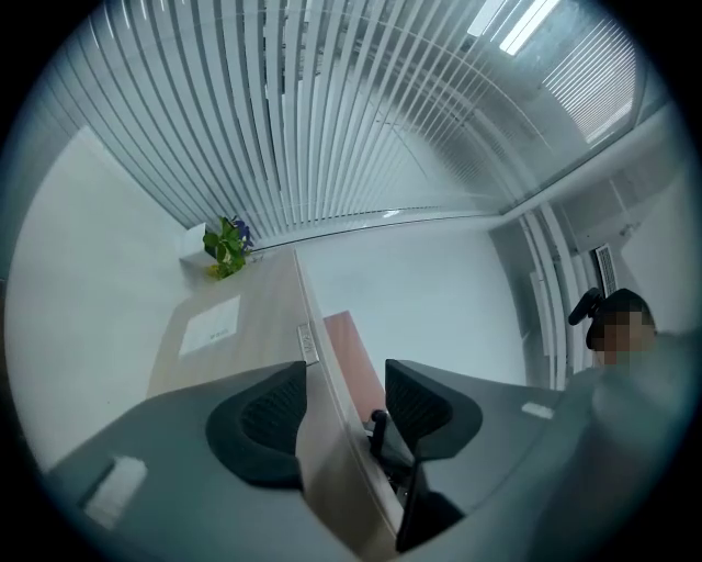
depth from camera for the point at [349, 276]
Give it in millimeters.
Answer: 857 millimeters
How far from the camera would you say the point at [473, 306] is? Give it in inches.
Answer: 40.4 inches
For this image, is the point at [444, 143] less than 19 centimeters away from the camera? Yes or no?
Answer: no
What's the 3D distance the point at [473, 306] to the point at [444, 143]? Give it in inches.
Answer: 42.9 inches
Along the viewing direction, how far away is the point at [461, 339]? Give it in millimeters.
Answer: 931 millimeters
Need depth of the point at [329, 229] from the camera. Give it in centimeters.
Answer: 56.6 centimeters
